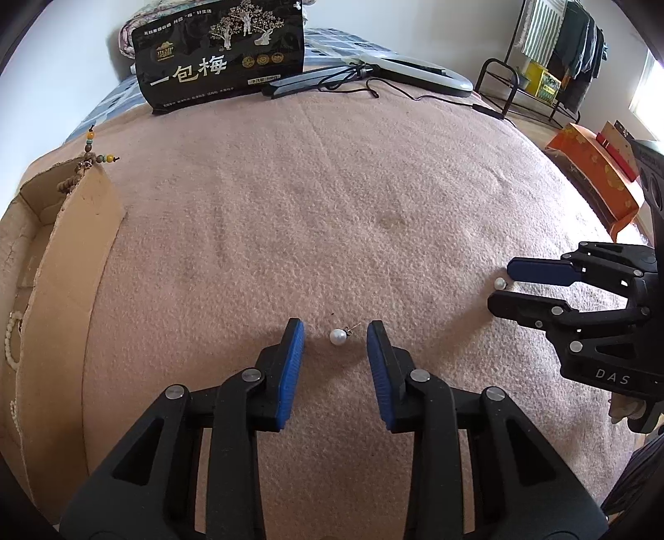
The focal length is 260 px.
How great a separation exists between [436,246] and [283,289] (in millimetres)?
106

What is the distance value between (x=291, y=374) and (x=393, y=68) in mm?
488

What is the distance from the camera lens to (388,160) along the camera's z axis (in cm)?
21.6

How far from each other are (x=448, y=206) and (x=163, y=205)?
231 millimetres

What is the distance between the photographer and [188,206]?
0.170 m

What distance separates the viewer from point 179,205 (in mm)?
170

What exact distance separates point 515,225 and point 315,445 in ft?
0.757

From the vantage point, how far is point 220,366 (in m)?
0.114

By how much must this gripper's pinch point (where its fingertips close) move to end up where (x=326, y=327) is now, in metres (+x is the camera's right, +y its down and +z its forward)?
(-0.003, -0.001, 0.001)

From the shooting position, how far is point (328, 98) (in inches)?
11.47

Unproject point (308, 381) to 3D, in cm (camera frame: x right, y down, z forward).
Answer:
(-1.2, 5.8, 11.5)

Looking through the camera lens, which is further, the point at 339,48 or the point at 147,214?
the point at 339,48

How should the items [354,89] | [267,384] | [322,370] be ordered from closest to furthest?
[267,384], [322,370], [354,89]

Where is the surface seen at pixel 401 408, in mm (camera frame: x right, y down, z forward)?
(21, 44, 66)

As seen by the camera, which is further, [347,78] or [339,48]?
[339,48]

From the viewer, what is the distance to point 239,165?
19.8 centimetres

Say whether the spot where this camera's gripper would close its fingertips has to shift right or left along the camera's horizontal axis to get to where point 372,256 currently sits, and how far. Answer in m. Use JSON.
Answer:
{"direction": "right", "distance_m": 0.025}

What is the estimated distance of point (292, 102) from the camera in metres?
0.276

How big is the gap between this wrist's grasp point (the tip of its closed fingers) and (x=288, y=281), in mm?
37

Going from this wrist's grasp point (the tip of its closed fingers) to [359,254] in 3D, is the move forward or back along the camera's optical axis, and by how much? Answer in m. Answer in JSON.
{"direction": "forward", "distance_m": 0.027}

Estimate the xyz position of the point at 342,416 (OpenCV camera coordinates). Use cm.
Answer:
(0.4, 7.4, 10.7)

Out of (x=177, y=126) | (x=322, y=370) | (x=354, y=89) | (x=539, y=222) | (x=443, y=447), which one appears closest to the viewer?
(x=443, y=447)

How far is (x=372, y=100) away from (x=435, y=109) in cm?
9.9

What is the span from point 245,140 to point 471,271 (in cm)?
22.8

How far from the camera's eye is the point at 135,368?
0.105 meters

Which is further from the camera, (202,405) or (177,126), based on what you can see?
(177,126)

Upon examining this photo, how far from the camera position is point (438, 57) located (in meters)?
1.302
